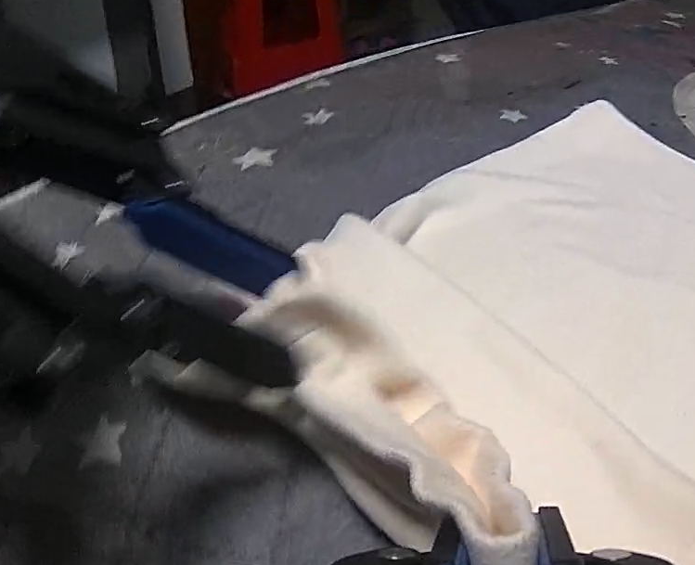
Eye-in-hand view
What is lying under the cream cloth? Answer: A dark grey star-patterned covering
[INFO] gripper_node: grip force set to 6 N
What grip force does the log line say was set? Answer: 6 N
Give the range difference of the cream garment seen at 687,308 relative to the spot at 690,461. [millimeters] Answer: 60
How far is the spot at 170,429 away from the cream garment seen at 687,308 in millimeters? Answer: 212
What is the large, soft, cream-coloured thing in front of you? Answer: A piece of fabric, perhaps a garment
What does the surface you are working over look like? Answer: It is a dark grey surface with a pattern of pale stars.
